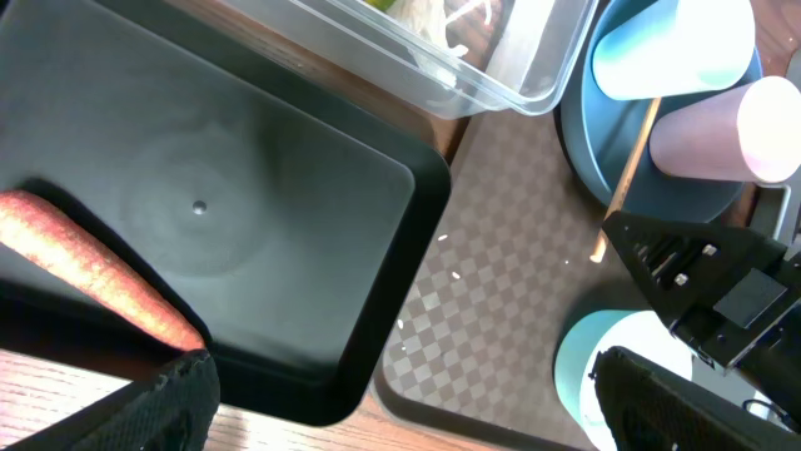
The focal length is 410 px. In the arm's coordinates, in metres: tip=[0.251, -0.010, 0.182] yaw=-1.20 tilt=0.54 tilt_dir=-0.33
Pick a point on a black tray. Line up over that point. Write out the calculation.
Black tray: at (263, 198)
Spot straight below the gripper: (299, 260)
Offset right in the picture ≈ -0.024 m
Offset up in the picture ≈ 0.041 m
Picture right, in the arm's axes = (cos(yaw), sin(yaw)) = (cos(-1.20), sin(-1.20)) = (0.362, -0.932)
Picture up, in the arm's axes = (-sin(yaw), cos(yaw)) = (0.932, 0.362)
Move = offset right * picture right + offset up * picture up = -0.024 * (0.362, -0.932) + 0.041 * (0.932, 0.362) = (0.030, 0.037) m
New position = tip + move = (0.251, -0.010) + (0.030, 0.037) = (0.281, 0.027) m
Length of the move = sqrt(0.030^2 + 0.037^2) = 0.048 m
Lined up before moving (within 0.02 m)? 0.048 >= 0.02, so no
